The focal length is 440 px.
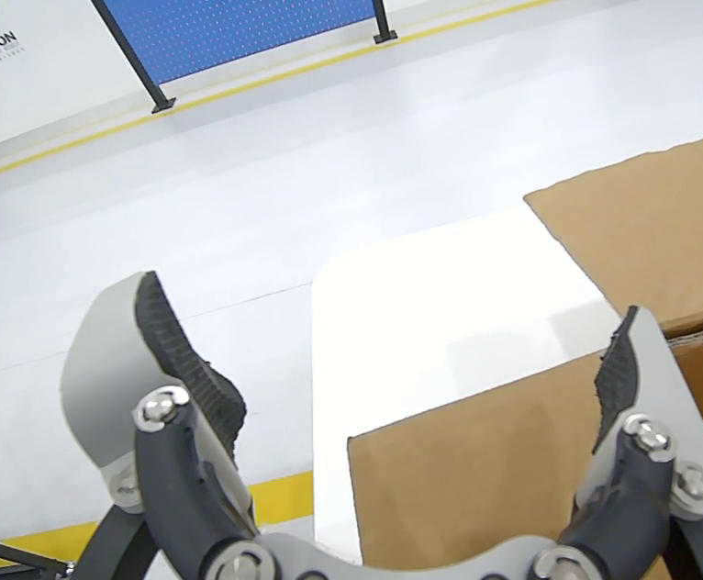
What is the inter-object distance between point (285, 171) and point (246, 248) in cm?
43.1

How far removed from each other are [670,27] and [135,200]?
257.9 cm

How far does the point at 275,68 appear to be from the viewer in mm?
2594

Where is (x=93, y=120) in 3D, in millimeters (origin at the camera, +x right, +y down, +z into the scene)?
(-1532, -1004, 2704)

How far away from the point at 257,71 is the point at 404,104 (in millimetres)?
1112

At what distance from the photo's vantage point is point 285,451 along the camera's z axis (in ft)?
3.579

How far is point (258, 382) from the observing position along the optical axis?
1.235m

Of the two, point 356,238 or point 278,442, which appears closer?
point 278,442

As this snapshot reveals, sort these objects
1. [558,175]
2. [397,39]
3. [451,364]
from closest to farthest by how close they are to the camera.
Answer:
[451,364], [558,175], [397,39]

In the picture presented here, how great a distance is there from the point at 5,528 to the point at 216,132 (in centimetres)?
177.8

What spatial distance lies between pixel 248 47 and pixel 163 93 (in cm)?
56.0

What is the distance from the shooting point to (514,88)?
71.21 inches

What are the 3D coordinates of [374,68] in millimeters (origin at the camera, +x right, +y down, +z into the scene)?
(120, -1153, 2266)

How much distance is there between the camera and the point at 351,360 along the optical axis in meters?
0.385

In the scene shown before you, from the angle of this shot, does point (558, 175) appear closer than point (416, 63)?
Yes

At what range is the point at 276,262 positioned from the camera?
1516 mm

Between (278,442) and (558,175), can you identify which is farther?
(558,175)

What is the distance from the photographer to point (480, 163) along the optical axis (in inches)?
60.74

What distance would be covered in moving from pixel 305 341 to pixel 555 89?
4.773ft

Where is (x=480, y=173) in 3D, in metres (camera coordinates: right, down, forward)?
(0.453, -0.409, 1.510)

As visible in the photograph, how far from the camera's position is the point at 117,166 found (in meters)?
2.286

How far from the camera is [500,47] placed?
2.088m

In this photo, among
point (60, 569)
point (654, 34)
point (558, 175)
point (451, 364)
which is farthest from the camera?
point (654, 34)
